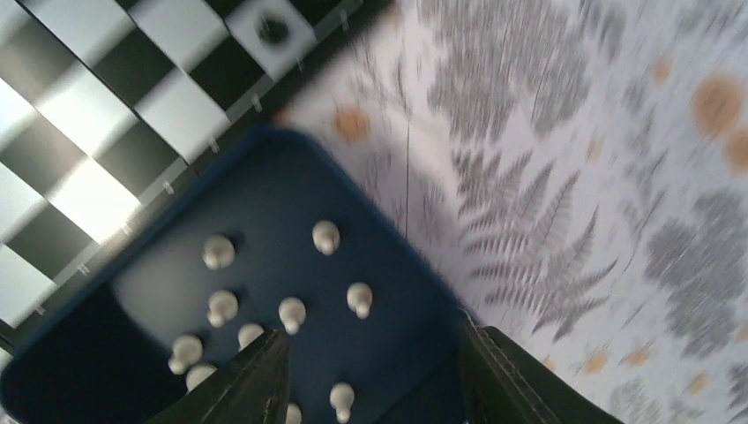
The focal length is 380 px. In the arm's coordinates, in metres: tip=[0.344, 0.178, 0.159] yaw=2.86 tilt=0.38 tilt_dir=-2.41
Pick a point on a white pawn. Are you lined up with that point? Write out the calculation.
White pawn: pixel (292, 311)
Going straight down, the gripper lands at: (339, 244)
Offset right in the picture ~ -0.030 m
Offset up in the picture ~ -0.041 m
Picture right, in the arm's axes = (cos(yaw), sin(yaw)) = (cos(2.86), sin(2.86)) = (-0.961, 0.278)
Picture up, in the arm's axes = (-sin(yaw), cos(yaw)) = (-0.278, -0.961)
Move = offset right * picture right + offset up * picture up = -0.030 * (-0.961, 0.278) + (-0.041) * (-0.278, -0.961) = (0.040, 0.031) m
New position = tip + move = (0.344, 0.178) + (0.040, 0.031) = (0.384, 0.209) m
Length of the move = sqrt(0.040**2 + 0.031**2) = 0.051 m
Lined up (within 0.02 m)? 0.051 >= 0.02, so no
